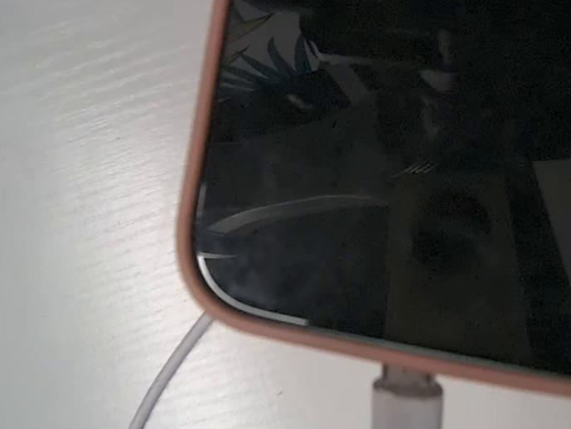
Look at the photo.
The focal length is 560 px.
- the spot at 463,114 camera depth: 3 inches
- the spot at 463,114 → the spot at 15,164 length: 7 inches
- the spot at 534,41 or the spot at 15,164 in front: the spot at 534,41
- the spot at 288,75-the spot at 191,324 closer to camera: the spot at 288,75
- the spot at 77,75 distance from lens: 8 inches
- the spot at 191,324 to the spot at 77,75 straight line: 4 inches
